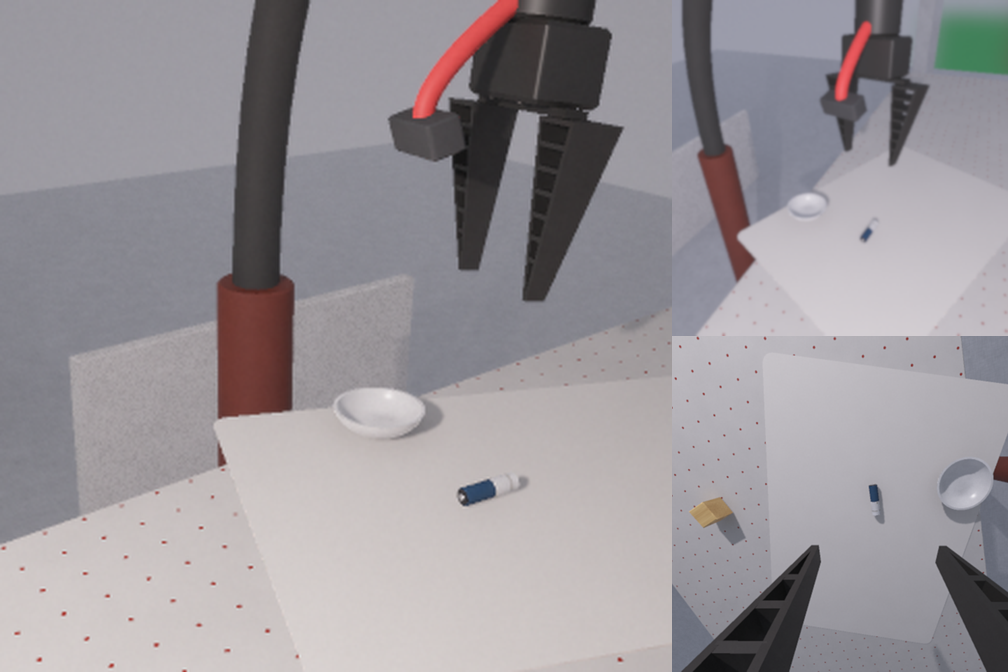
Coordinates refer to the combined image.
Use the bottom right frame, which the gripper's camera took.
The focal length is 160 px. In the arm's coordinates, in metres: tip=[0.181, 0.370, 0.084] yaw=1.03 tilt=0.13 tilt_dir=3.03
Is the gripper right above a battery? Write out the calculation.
Battery: pixel (874, 499)
Spot straight below the gripper: (875, 495)
Offset right in the picture ≈ -0.001 m
Offset up in the picture ≈ -0.006 m
Picture right, in the arm's axes = (cos(yaw), sin(yaw)) = (cos(1.03), sin(1.03)) = (0.515, 0.857)
Picture up, in the arm's axes = (-sin(yaw), cos(yaw)) = (-0.857, 0.515)
Move = offset right × picture right + offset up × picture up = -0.001 × (0.515, 0.857) + (-0.006) × (-0.857, 0.515) = (0.005, -0.004) m
Goal = tip + move = (0.181, 0.370) + (0.005, -0.004) = (0.186, 0.366) m
Length of the move = √(0.005² + (-0.004)²) = 0.006 m
Lined up (within 0.02 m)? 0.006 < 0.02, so yes
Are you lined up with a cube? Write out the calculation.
Cube: pixel (710, 512)
Spot straight below the gripper: (875, 495)
Offset right in the picture ≈ -0.266 m
Offset up in the picture ≈ -0.027 m
Picture right, in the arm's axes = (cos(yaw), sin(yaw)) = (cos(1.03), sin(1.03)) = (0.515, 0.857)
Picture up, in the arm's axes = (-sin(yaw), cos(yaw)) = (-0.857, 0.515)
Move = offset right × picture right + offset up × picture up = -0.266 × (0.515, 0.857) + (-0.027) × (-0.857, 0.515) = (-0.114, -0.242) m
Goal = tip + move = (0.181, 0.370) + (-0.114, -0.242) = (0.067, 0.128) m
Length of the move = √((-0.114)² + (-0.242)²) = 0.268 m
Lined up (within 0.02 m)? 0.268 ≥ 0.02, so no
